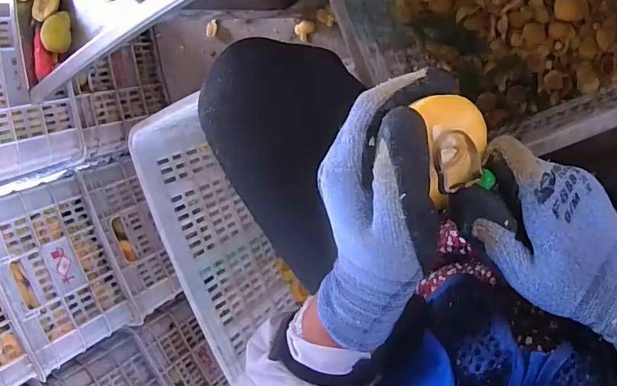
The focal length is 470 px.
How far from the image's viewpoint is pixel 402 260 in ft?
0.774

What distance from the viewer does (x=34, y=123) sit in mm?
793

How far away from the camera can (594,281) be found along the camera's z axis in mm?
218

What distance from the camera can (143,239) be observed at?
3.361ft

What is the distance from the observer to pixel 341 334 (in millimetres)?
279

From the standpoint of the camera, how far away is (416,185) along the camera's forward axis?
22.0cm

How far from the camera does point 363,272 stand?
0.844ft

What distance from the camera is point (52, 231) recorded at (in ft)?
2.801

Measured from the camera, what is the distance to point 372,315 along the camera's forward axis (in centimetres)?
27.2
